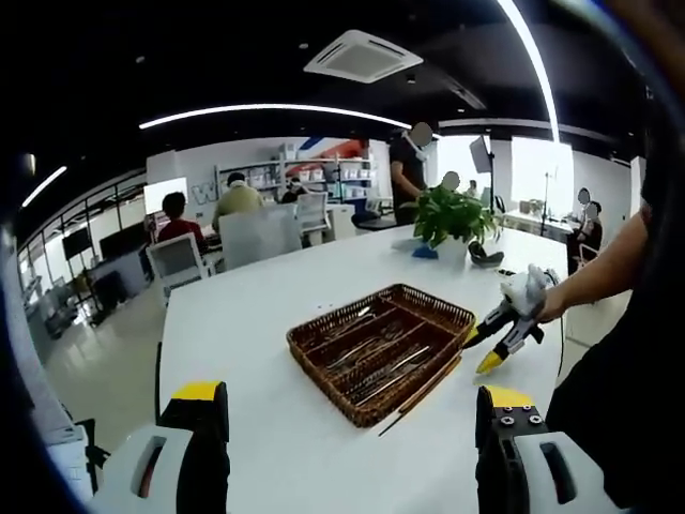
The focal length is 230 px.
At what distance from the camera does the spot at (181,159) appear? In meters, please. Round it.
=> 3.04 meters
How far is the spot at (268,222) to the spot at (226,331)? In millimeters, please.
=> 817 millimeters
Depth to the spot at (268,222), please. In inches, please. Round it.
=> 47 inches
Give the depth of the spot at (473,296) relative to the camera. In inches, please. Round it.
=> 25 inches
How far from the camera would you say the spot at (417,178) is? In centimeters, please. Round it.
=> 156 centimeters
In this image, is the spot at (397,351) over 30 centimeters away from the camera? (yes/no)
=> Yes
